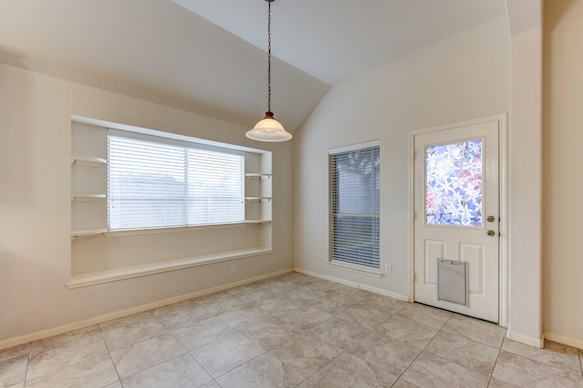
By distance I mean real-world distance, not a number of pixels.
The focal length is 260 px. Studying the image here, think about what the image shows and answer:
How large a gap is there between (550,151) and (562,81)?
2.16 feet

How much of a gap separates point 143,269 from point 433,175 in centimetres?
391

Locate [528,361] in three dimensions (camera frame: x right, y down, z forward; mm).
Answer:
(1991, 1404, 2021)

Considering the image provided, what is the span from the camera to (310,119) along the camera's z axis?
471cm

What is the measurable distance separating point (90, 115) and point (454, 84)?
4238 millimetres

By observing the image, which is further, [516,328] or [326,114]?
[326,114]

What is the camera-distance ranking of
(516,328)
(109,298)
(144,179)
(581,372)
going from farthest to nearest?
(144,179) → (109,298) → (516,328) → (581,372)

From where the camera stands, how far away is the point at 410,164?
3367 mm

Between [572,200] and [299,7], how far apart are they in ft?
10.6

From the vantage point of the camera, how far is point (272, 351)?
229cm

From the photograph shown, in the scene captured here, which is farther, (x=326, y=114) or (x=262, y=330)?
(x=326, y=114)

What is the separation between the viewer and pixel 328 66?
376 cm

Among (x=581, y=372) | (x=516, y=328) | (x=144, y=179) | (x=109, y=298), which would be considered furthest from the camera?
(x=144, y=179)

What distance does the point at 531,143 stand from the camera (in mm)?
2315

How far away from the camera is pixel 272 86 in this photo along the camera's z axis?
3.89 m

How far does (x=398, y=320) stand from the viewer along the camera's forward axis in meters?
2.82

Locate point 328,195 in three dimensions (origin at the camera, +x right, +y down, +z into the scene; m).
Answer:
(0.66, 0.03, 4.42)

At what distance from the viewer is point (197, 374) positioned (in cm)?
201

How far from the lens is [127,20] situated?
262 cm

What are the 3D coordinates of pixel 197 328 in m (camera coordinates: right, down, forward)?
(-1.01, 1.46, 2.78)

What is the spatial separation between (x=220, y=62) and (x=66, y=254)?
2.80m

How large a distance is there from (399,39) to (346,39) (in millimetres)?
646

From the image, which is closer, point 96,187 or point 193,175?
point 96,187
